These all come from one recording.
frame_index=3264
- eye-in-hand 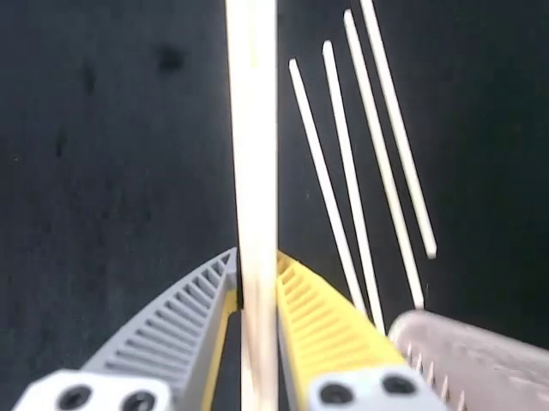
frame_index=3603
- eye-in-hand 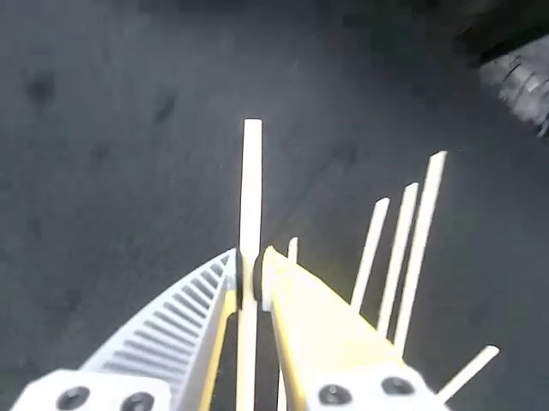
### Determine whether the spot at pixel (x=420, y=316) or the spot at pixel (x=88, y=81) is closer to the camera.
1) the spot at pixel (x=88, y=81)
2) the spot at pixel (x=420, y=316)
1

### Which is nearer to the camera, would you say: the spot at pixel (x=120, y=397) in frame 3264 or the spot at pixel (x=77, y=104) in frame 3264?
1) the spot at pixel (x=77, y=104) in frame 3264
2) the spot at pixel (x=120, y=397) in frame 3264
2

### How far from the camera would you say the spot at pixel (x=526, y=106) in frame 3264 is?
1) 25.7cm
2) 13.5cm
1

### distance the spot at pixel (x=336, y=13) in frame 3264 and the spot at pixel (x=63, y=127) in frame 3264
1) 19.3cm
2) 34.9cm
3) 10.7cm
1

